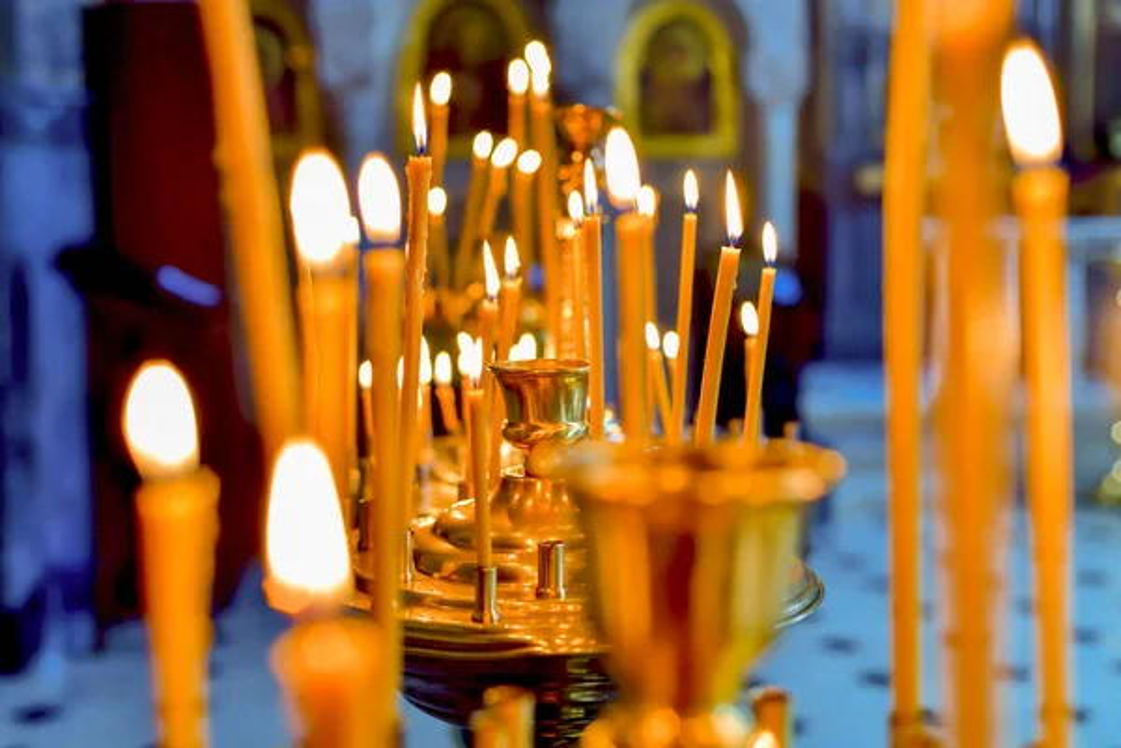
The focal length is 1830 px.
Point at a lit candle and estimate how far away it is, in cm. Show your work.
Position in the image: (413, 300)
Edge pixels: (406, 528), (417, 86)
Apparent size = √((417 - 406)² + (528 - 86)²) = 442 px
True size ≈ 19.2 cm
Depth = focal length · true size / apparent size = 1830 · 19.2 / 442 = 79.5 cm
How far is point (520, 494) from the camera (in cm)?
102.4
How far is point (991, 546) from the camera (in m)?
0.53
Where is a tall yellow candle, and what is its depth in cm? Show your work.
Position in the image: (385, 399)
Edge pixels: (382, 159), (389, 698)
Apparent size = √((389 - 382)² + (698 - 159)²) = 539 px
True size ≈ 17.4 cm
Depth = focal length · true size / apparent size = 1830 · 17.4 / 539 = 59.1 cm
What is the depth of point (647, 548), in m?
0.56
